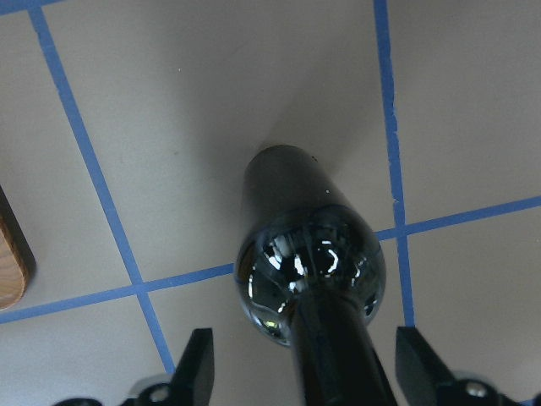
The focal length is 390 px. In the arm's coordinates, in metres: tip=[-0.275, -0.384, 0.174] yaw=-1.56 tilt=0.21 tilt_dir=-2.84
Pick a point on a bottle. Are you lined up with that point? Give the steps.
Bottle: pixel (308, 271)
Where the gripper would land: (274, 205)
Offset right in the image: about 0.004 m
Offset up in the image: about 0.027 m (as if seen from straight overhead; perspective puts the point's pixel below the landing spot)
Image right, in the arm's axes = (cos(yaw), sin(yaw)) = (cos(-1.56), sin(-1.56)) = (0.011, -1.000)
Image up, in the arm's axes = (-sin(yaw), cos(yaw)) = (1.000, 0.011)
Move = offset right * image right + offset up * image up = 0.004 * (0.011, -1.000) + 0.027 * (1.000, 0.011) = (0.027, -0.004) m
New position = tip + move = (-0.275, -0.384) + (0.027, -0.004) = (-0.248, -0.388) m
Length of the move = sqrt(0.027^2 + (-0.004)^2) = 0.027 m
Lined up (within 0.02 m)? 0.027 >= 0.02, so no
